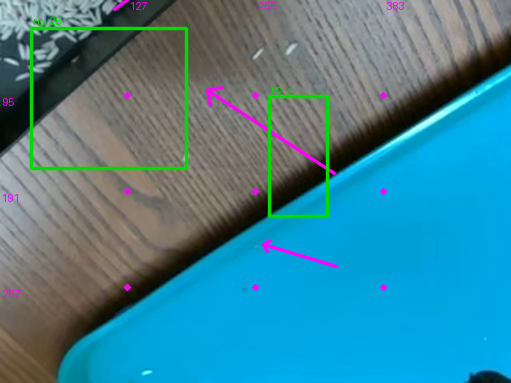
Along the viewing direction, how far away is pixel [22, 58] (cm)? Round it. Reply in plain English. In camera coordinates, pixel [22, 58] has a depth of 23 centimeters.
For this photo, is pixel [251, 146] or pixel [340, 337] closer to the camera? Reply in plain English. Of pixel [251, 146] and pixel [340, 337], nearest the camera position is pixel [251, 146].
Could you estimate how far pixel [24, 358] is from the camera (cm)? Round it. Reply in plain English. The distance from the camera to pixel [24, 358] is 31 centimeters.
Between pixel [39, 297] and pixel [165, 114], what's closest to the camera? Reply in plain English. When pixel [39, 297] and pixel [165, 114] are compared by distance to the camera, the closer is pixel [165, 114].
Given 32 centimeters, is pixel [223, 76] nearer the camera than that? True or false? True
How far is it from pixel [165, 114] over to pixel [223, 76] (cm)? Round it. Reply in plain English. The distance of pixel [165, 114] from pixel [223, 76] is about 3 centimeters.
